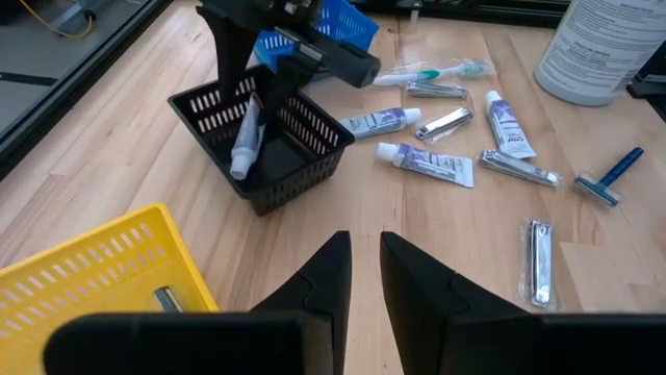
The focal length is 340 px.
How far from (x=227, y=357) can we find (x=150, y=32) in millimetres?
598

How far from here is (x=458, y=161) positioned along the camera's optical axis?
13.84 inches

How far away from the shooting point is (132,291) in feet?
0.831

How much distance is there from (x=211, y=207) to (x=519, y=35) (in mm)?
553

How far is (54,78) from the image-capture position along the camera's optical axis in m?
1.887

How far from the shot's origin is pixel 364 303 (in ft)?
0.850

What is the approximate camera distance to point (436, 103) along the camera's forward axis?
42.3cm

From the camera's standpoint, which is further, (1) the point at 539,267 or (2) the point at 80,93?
(2) the point at 80,93

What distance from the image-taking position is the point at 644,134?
403 millimetres

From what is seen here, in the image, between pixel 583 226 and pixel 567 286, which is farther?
pixel 583 226

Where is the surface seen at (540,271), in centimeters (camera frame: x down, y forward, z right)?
(6.6, 27.5, 16.9)

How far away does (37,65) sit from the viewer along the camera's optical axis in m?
1.975

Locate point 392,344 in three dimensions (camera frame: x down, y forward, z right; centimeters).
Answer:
(11.0, 24.2, 4.1)

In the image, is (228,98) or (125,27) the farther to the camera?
(125,27)

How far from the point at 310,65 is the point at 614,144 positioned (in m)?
0.372

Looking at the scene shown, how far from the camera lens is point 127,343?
35mm

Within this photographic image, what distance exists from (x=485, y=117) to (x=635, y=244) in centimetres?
19.7
